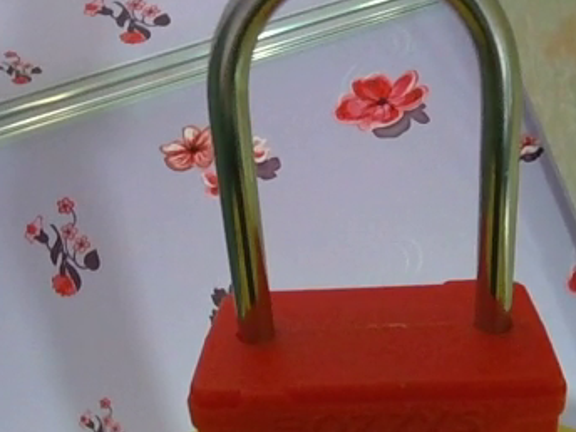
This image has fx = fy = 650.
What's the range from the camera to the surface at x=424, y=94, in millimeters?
808 mm.
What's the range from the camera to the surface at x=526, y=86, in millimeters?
687 mm.
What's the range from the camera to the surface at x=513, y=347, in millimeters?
72 mm.
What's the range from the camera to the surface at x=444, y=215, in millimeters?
780 mm.
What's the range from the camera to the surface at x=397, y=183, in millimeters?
792 mm.
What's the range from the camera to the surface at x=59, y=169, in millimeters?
829 mm.
